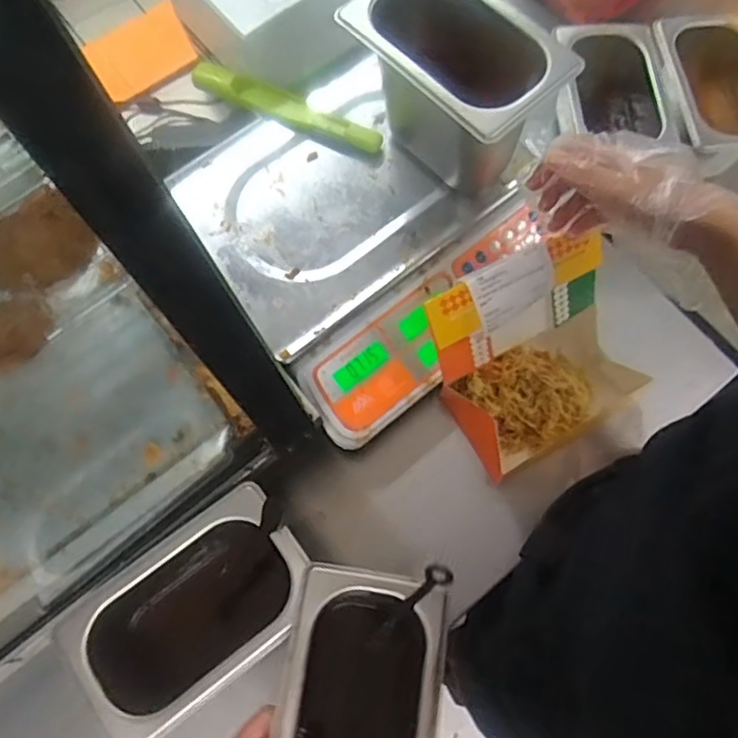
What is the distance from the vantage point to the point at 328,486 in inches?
25.86

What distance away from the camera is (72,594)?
0.485 meters

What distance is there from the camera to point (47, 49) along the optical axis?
9.21 inches

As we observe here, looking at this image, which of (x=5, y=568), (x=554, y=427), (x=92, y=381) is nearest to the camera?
(x=5, y=568)

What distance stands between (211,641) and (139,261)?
1.134 ft

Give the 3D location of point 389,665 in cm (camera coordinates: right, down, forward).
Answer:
(2.1, 29.3, 63.6)

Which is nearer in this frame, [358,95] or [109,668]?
[109,668]

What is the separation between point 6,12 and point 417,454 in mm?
528

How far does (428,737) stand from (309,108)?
577mm

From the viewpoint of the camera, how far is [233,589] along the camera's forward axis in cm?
54.4

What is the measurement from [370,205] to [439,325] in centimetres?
14.8

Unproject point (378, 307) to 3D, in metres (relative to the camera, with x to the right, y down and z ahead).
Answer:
(0.009, -0.057, 0.589)

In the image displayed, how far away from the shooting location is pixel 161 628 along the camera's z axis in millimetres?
519

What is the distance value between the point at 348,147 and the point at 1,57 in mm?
438

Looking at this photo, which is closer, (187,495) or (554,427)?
(187,495)

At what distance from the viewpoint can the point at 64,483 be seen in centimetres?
52.2

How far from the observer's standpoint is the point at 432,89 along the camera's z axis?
1.592 feet

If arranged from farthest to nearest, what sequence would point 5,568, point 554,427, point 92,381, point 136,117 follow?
point 136,117
point 554,427
point 92,381
point 5,568

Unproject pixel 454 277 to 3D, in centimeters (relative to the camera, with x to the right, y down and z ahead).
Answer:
(8.4, -9.0, 62.1)

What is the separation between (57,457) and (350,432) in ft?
0.816

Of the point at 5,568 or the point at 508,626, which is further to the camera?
the point at 508,626

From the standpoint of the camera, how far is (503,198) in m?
0.590

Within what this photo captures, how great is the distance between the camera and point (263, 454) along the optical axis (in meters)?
0.516
